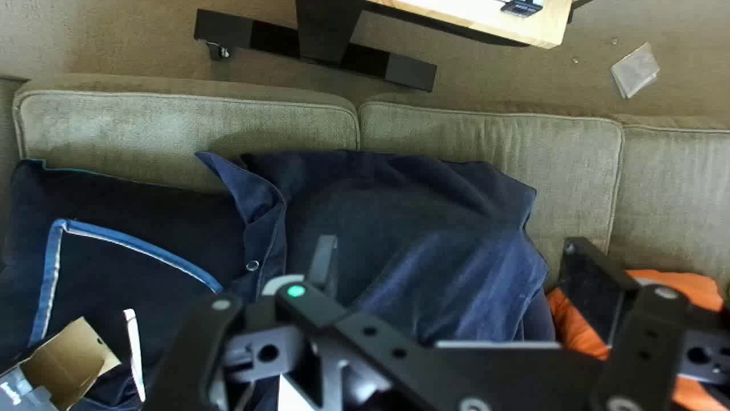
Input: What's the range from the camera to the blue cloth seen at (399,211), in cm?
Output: I'd say 66.7 cm.
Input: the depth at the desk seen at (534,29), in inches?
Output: That's 29.8 in.
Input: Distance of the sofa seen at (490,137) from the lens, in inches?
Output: About 33.9 in.
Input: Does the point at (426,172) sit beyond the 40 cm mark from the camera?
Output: Yes
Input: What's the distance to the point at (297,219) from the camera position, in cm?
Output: Its depth is about 69.2 cm.
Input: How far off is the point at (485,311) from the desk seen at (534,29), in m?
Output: Approximately 0.510 m.
